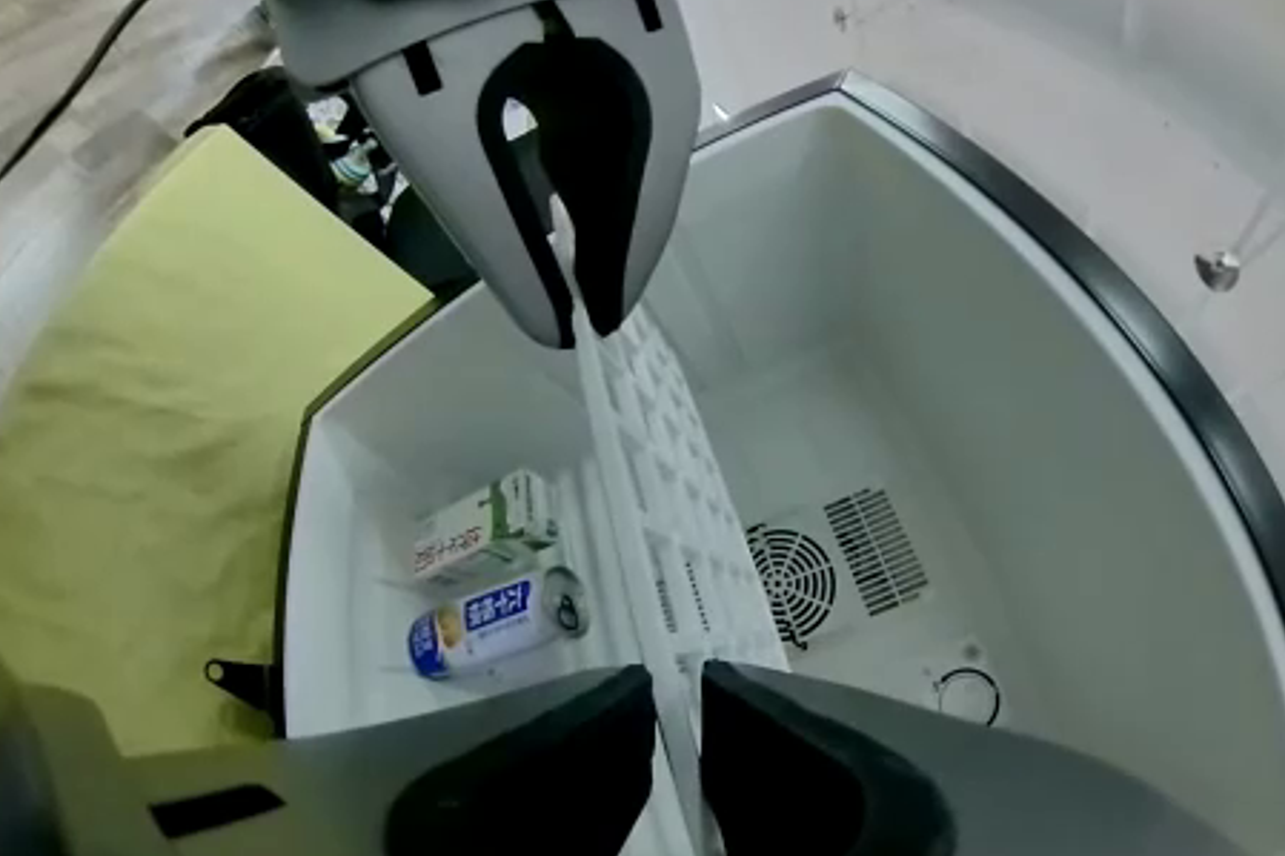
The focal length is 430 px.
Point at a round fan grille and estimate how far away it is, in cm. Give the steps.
Location: (791, 576)
Endpoints: (781, 526), (816, 629)
Size in pixels = sqrt((816 - 781)^2 + (629 - 526)^2) = 109 px
True size ≈ 7.8 cm
Distance from the camera = focal length * true size / size in pixels = 430 * 7.8 / 109 = 30.8 cm
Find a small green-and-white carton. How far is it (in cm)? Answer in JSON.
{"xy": [485, 528], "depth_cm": 28.8}
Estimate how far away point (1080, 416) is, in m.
0.12
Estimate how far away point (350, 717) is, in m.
0.20
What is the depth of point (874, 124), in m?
0.17
